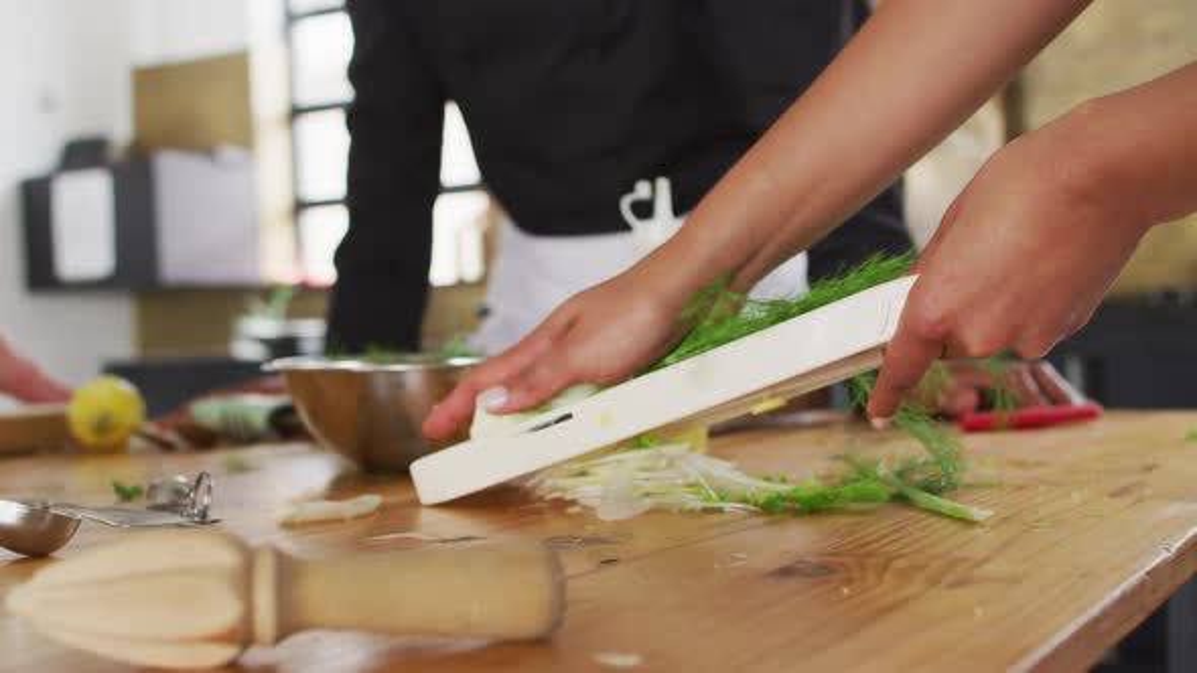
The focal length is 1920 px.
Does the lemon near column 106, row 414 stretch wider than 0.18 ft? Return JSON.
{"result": true}
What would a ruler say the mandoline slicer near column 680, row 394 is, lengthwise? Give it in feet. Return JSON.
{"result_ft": 1.0}
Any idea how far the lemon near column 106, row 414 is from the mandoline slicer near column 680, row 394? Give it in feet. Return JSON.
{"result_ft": 3.0}
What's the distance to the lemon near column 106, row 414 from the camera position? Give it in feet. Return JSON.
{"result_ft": 6.3}
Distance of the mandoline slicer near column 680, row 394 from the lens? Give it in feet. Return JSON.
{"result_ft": 3.9}
